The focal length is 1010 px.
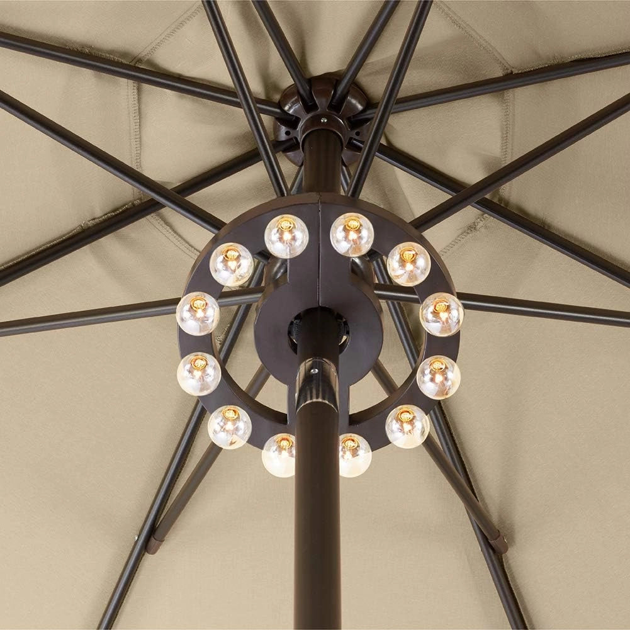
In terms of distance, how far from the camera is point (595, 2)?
3967mm

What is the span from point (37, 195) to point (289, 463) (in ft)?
5.86

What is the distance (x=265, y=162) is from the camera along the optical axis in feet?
11.9

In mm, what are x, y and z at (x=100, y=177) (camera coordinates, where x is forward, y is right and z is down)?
(4402, -932, -596)

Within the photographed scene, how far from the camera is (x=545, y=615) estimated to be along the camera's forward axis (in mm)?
4723

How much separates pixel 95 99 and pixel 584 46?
2031mm

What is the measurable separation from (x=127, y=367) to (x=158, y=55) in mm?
1411

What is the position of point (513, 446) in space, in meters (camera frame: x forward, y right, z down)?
(4.70, 0.92, 0.61)

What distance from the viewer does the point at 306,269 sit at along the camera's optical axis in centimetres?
323

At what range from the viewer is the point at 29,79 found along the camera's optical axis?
13.6ft

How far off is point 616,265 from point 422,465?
51.7 inches

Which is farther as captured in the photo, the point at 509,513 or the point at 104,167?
the point at 509,513

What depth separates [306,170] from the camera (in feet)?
13.0

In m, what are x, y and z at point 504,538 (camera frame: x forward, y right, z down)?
(4.67, 0.87, 1.03)

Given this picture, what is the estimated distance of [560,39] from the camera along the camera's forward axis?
4.11 meters

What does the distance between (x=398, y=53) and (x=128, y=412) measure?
2.13 metres

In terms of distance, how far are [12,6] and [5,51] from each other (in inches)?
7.9

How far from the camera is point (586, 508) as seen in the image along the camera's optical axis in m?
4.62

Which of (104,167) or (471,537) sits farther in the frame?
(471,537)

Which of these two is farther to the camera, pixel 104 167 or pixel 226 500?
pixel 226 500

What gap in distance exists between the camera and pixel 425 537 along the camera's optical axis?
4824 mm
